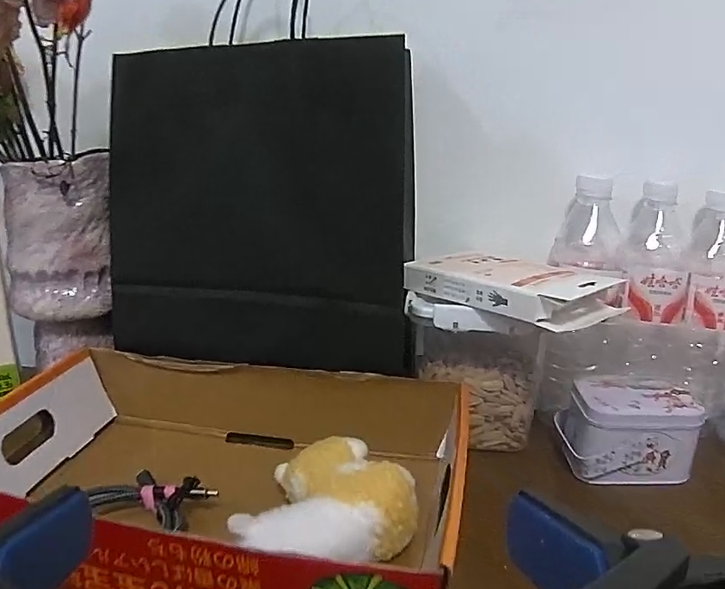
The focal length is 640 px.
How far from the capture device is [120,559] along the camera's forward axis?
0.294 m

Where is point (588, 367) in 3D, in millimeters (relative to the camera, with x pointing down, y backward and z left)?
(60, -528, -197)

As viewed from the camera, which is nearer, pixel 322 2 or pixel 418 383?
pixel 418 383

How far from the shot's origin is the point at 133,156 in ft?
1.629

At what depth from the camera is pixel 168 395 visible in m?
0.523

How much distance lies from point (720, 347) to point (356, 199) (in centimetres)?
34.6

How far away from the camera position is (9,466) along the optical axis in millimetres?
399

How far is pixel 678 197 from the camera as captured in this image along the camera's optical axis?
0.532 metres

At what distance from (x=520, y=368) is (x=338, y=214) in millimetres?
186

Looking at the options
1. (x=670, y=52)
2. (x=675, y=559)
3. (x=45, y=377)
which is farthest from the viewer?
(x=670, y=52)

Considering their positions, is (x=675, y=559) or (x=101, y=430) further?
(x=101, y=430)

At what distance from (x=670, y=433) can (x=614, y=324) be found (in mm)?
111

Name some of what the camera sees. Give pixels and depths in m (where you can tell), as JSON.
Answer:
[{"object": "tin", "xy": [630, 431], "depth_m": 0.449}, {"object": "coiled dark cable", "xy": [150, 492]}, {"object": "jar", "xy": [482, 375], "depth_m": 0.501}, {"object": "open cardboard box", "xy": [213, 573], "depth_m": 0.284}]

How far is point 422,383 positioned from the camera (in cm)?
47.8

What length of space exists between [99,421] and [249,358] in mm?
148

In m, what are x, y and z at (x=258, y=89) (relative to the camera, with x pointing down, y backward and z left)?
(-0.157, -0.467, 0.077)

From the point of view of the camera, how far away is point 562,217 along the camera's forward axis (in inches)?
22.06

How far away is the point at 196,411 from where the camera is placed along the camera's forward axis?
20.56 inches
